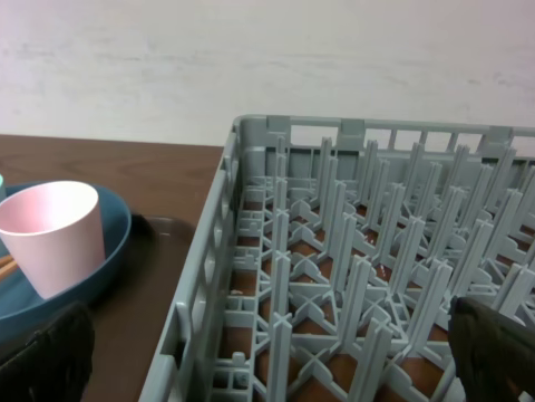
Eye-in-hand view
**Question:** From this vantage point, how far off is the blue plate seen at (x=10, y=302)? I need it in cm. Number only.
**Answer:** 30.6

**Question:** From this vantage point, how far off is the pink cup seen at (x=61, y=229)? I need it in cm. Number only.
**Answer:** 25.7

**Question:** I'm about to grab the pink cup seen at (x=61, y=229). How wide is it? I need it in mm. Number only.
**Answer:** 72

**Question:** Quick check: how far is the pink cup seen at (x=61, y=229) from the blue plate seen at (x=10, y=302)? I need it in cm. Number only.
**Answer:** 10.9

